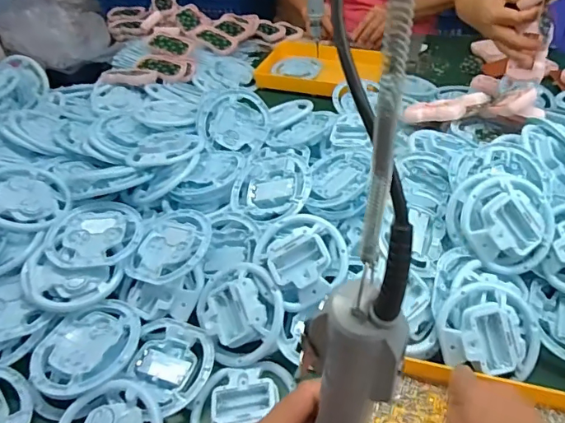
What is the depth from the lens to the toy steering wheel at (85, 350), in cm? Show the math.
Edges: (29, 381), (139, 317)
Physical span parallel to the image plane ≈ 13.6 cm
Apparent span = √((139 - 29)² + (381 - 317)²) = 127 px
Focal length ≈ 470 px
Depth = focal length · physical span / apparent span = 470 · 13.6 / 127 = 50.3 cm
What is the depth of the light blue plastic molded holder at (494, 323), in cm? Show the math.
Edges: (436, 328), (539, 328)
Physical span parallel to the image plane ≈ 10.3 cm
Apparent span = 539 - 436 = 103 px
Depth = focal length · physical span / apparent span = 470 · 10.3 / 103 = 47.0 cm
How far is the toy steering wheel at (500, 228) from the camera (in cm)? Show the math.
Edges: (446, 221), (554, 221)
Physical span parallel to the image plane ≈ 12.1 cm
Apparent span = 554 - 446 = 108 px
Depth = focal length · physical span / apparent span = 470 · 12.1 / 108 = 52.7 cm
